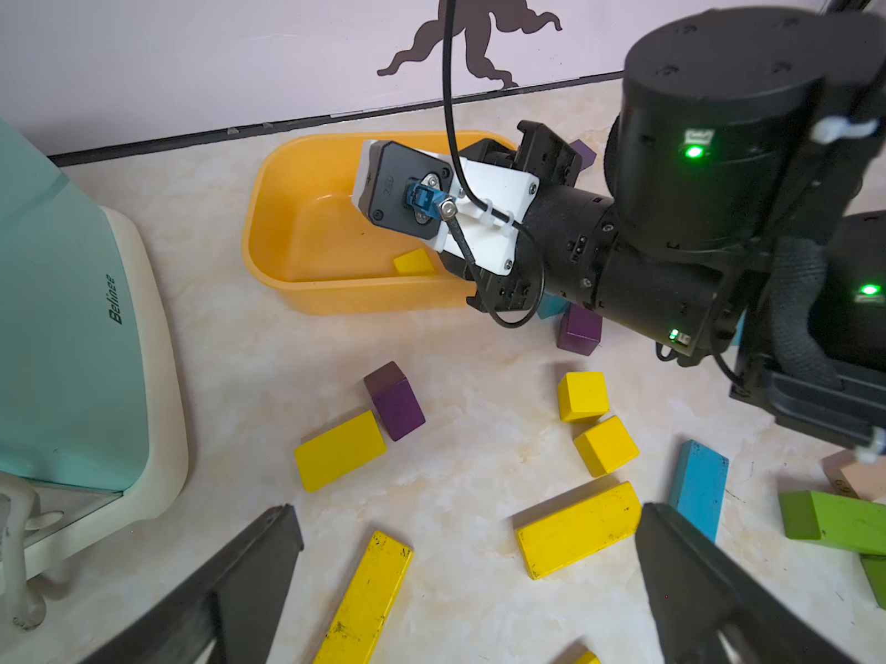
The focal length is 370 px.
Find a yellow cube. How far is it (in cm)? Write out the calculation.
Location: (606, 448)
Edge pixels: (583, 460), (628, 434)
Size in the image = √((628 − 583)² + (460 − 434)²) = 52 px
Real size ≈ 3.8 cm
Depth = focal length × real size / size in the image = 370 × 3.8 / 52 = 27.0 cm
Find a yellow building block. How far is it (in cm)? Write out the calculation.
Location: (344, 448)
Edge pixels: (328, 431), (349, 471)
Size in the image = √((349 − 328)² + (471 − 431)²) = 45 px
Real size ≈ 3.2 cm
Depth = focal length × real size / size in the image = 370 × 3.2 / 45 = 26.3 cm
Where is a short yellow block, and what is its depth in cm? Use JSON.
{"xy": [411, 264], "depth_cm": 32.2}
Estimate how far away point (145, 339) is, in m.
0.28
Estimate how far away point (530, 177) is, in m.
0.19
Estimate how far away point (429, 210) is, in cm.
15.1
